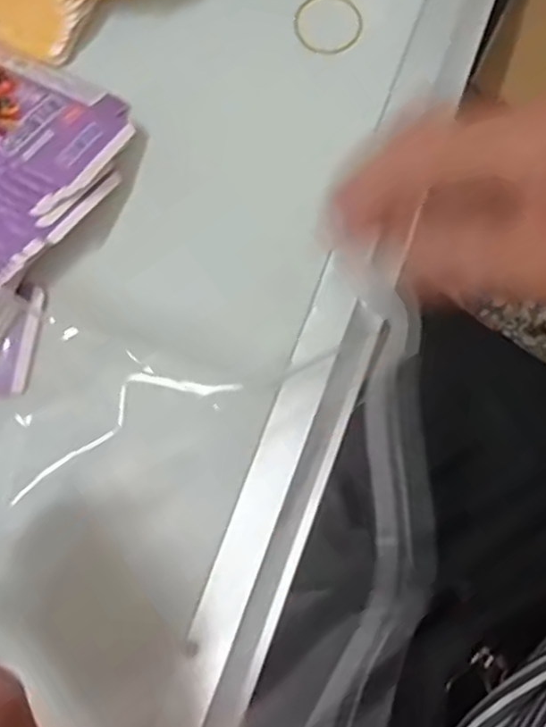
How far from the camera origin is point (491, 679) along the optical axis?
0.374 m

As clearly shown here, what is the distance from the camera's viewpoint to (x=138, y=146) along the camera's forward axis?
403 mm

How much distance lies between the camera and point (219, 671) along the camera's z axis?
384 mm

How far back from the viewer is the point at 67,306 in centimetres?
40.1

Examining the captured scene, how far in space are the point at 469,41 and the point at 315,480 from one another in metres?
0.312

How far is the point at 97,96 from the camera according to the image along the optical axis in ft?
1.364

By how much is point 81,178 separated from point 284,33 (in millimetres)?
161

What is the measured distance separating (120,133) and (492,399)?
11.51 inches

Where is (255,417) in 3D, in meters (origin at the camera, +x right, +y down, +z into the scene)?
(-0.008, 0.027, 0.394)

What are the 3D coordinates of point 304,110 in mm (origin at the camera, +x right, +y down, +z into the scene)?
(21, -161, 412)

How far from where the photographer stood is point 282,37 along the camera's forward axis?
0.418 metres

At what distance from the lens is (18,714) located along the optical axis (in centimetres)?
27.9

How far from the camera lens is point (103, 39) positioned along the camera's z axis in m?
0.423

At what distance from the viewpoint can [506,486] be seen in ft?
1.492

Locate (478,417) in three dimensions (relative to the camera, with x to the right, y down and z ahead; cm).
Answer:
(14.0, 3.3, 45.7)

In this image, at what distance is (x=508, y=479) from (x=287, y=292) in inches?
7.83
